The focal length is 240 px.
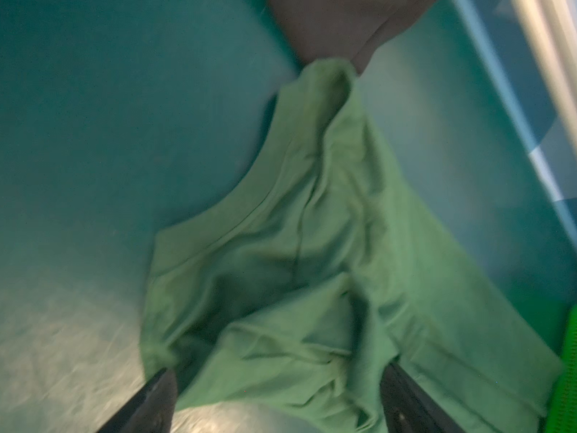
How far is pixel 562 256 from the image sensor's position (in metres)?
0.488

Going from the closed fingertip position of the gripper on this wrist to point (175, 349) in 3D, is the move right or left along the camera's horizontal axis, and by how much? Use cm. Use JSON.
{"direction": "left", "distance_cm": 7.7}

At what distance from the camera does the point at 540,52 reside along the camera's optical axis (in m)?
0.313

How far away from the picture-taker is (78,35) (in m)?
0.156

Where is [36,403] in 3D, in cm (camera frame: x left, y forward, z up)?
(15.2, 13.4, -10.5)

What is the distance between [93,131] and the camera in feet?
0.512

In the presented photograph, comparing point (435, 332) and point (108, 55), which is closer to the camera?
point (108, 55)

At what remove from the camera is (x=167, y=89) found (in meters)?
0.179

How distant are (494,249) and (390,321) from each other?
0.238 meters

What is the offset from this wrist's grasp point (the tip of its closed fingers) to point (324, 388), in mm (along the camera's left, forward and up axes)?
(-37, 123, -90)

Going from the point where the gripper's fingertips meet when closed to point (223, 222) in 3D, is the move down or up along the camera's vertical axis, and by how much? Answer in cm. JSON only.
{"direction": "up", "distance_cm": 5.0}

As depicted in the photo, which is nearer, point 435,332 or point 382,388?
point 382,388

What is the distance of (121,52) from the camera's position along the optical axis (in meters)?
0.167

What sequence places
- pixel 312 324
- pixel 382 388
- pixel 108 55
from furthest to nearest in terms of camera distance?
pixel 312 324
pixel 108 55
pixel 382 388

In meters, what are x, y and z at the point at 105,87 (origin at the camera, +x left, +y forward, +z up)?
(0.123, 0.161, 0.081)

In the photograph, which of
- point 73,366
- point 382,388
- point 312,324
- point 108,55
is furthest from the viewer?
point 312,324

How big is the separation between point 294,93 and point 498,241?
38.5cm

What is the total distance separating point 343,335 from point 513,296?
14.11 inches

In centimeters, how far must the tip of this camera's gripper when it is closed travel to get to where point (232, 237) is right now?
11.7

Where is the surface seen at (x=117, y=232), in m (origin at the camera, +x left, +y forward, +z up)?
(0.116, 0.158, -0.010)

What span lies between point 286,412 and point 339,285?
113 mm

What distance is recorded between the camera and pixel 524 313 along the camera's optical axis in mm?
414

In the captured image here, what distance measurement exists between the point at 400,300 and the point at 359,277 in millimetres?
79

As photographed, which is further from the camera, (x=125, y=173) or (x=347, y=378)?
(x=347, y=378)

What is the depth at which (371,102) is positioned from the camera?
276 mm

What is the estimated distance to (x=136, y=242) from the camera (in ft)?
0.535

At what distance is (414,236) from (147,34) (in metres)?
0.310
